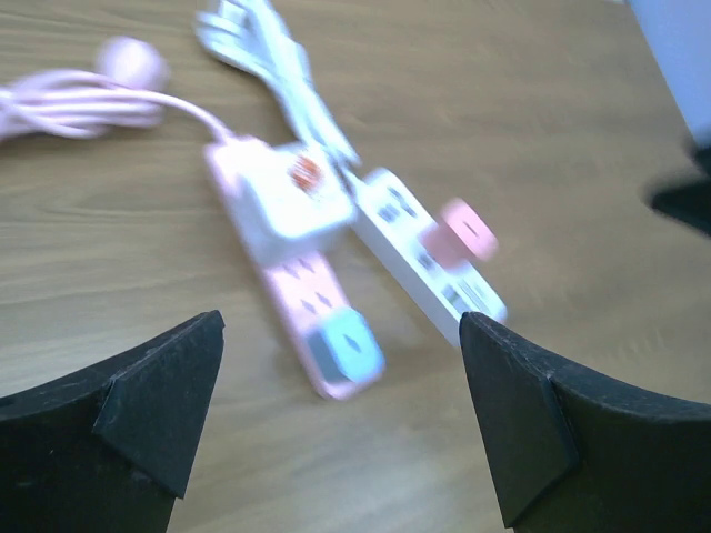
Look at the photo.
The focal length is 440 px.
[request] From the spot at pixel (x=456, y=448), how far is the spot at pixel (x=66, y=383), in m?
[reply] 0.316
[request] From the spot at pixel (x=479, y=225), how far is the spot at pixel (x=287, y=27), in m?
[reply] 0.271
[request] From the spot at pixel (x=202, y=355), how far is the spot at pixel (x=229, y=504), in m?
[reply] 0.193
